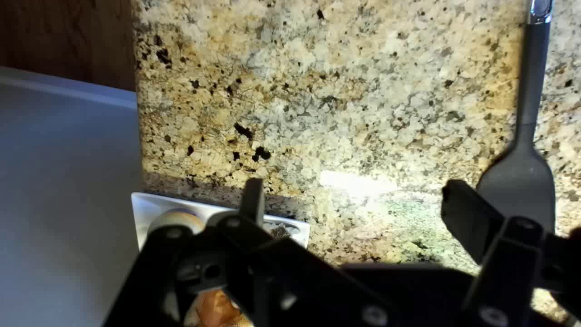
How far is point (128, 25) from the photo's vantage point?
1.414m

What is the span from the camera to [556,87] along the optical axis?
37.5cm

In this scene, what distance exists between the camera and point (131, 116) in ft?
4.199

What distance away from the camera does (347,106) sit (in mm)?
418

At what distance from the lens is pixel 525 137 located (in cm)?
39.8

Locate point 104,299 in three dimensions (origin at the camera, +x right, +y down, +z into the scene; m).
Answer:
(-0.365, 0.263, 0.646)

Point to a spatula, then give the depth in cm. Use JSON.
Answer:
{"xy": [522, 181], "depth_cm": 42.7}

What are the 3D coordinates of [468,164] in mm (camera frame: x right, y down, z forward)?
(229, 0, 434)

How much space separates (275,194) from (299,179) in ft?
0.155

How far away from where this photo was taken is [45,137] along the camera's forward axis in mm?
1074

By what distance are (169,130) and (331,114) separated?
0.745ft

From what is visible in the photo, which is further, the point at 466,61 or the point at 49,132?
the point at 49,132

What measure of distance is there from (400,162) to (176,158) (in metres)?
0.318

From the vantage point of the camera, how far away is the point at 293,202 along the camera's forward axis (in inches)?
19.71

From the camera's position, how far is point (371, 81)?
399mm

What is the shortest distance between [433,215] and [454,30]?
0.249 m

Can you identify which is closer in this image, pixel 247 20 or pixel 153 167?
pixel 247 20
